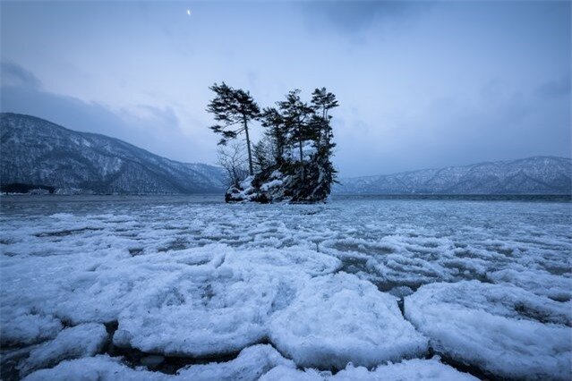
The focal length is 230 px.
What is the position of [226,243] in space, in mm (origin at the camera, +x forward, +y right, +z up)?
(5449, -1408, -1251)

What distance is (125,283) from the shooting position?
3016mm

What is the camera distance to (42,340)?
6.36 ft

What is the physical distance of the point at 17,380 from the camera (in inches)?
58.3

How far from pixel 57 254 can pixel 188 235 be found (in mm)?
2585

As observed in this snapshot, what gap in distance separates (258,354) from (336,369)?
59 centimetres

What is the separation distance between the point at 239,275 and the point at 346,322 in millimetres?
1754

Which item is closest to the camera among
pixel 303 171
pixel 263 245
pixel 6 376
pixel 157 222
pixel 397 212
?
pixel 6 376

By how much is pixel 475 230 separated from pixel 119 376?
30.3 feet

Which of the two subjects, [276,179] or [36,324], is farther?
[276,179]

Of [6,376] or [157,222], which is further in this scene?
[157,222]

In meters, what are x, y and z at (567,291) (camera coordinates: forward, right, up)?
(2.88, 3.49, -1.25)

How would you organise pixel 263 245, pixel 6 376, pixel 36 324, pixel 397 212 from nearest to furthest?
pixel 6 376 < pixel 36 324 < pixel 263 245 < pixel 397 212

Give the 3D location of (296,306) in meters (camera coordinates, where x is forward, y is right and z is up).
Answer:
(2.52, 0.12, -1.26)

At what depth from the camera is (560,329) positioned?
2.05 metres

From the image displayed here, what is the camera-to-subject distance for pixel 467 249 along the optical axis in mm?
4855

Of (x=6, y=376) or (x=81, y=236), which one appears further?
(x=81, y=236)

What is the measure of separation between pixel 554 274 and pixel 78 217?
14.7 metres

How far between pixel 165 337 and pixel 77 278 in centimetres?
210

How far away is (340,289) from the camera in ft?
9.54

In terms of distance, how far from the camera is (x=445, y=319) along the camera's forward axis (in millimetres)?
2221

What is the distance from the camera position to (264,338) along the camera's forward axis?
2064 mm

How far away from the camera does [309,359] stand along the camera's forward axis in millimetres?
1767
